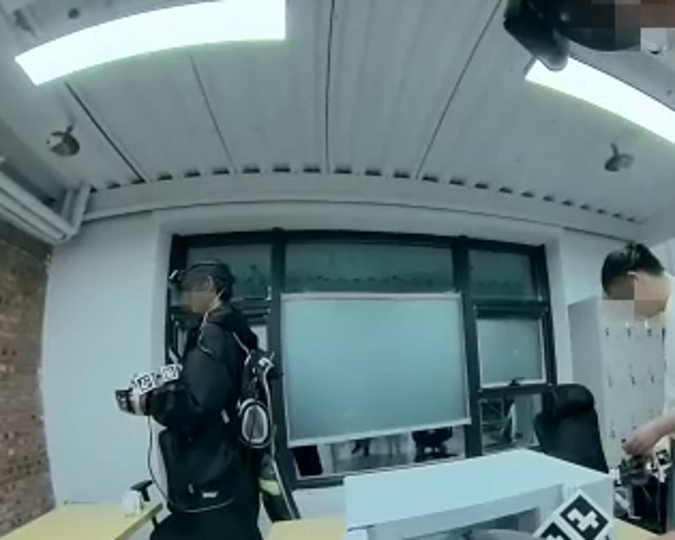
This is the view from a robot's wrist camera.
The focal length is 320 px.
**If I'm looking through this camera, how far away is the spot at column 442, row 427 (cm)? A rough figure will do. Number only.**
257

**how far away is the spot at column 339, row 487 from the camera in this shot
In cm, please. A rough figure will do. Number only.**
246

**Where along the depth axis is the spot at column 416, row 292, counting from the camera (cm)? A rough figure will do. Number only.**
305

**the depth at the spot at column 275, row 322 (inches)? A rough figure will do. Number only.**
114

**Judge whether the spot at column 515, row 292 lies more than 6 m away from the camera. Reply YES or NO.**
NO

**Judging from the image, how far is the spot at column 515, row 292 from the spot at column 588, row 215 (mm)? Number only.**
1190

